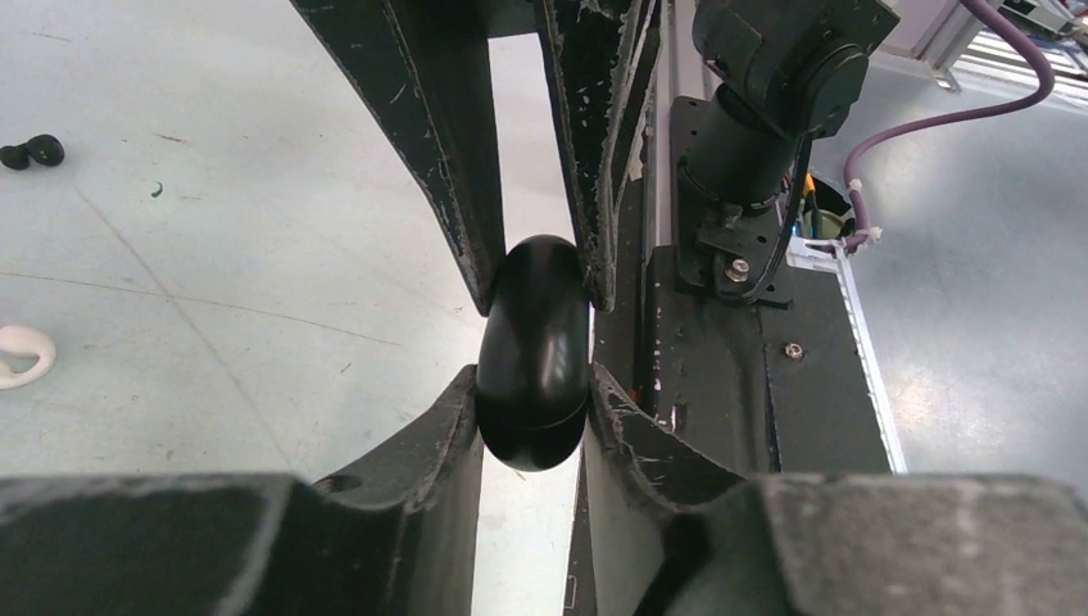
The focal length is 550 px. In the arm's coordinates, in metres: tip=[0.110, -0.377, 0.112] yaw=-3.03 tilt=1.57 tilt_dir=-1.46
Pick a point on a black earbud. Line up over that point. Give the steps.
Black earbud: pixel (42, 148)
Going straight down, the gripper lands at: (538, 375)
Offset right in the picture ≈ -0.258 m
Offset up in the picture ≈ 0.173 m
Picture right, in the arm's axes = (cos(yaw), sin(yaw)) = (cos(-3.03), sin(-3.03)) = (-0.994, -0.111)
Picture up, in the arm's axes = (-sin(yaw), cos(yaw)) = (0.111, -0.994)
Move = offset right × picture right + offset up × picture up = -0.258 × (-0.994, -0.111) + 0.173 × (0.111, -0.994) = (0.276, -0.143) m
New position = tip + move = (0.110, -0.377) + (0.276, -0.143) = (0.386, -0.520) m
Distance to move = √(0.276² + (-0.143)²) = 0.311 m
Lined up before the move (within 0.02 m)? 0.311 ≥ 0.02, so no
